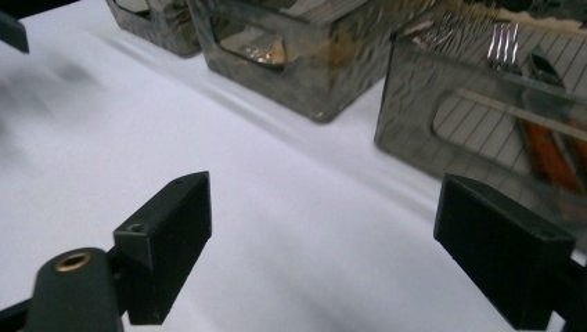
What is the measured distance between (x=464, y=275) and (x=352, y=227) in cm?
5.9

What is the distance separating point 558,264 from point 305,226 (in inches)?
4.77

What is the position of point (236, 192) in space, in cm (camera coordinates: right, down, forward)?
(-3.6, 1.7, 19.2)

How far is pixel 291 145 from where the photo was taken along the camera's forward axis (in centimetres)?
21.5

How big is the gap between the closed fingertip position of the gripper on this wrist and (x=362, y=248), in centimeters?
6.7

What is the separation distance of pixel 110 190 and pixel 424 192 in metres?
0.203

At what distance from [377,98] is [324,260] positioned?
145mm

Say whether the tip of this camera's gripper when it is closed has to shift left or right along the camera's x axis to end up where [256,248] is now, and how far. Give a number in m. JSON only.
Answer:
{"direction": "left", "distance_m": 0.029}

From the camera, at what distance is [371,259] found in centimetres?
15.7

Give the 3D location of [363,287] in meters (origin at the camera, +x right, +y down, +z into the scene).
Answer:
(0.034, 0.060, 0.147)

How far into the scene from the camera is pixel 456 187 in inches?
3.36

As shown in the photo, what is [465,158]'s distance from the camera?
16.2cm

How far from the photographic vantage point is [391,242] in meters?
0.162

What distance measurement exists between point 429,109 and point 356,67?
78 mm

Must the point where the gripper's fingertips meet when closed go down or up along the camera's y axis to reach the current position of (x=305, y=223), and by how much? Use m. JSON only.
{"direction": "down", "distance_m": 0.027}

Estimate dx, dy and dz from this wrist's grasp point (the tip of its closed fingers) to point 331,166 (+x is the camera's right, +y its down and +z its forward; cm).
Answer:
(1.7, -0.6, 8.8)

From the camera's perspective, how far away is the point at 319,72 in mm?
197

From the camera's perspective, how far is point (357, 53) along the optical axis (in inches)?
8.30

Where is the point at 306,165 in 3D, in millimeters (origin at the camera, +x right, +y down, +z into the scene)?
(9, 0, 202)

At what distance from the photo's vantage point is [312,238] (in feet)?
0.548

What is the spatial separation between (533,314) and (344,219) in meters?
0.111

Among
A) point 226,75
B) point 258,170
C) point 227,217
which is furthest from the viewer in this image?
point 226,75

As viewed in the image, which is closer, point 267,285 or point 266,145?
point 267,285

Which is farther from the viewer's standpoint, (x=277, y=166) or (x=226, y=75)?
(x=226, y=75)

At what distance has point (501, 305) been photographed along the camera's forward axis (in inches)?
2.79

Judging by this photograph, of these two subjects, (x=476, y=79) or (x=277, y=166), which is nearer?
(x=476, y=79)

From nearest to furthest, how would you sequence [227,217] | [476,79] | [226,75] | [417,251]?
[476,79] < [417,251] < [227,217] < [226,75]
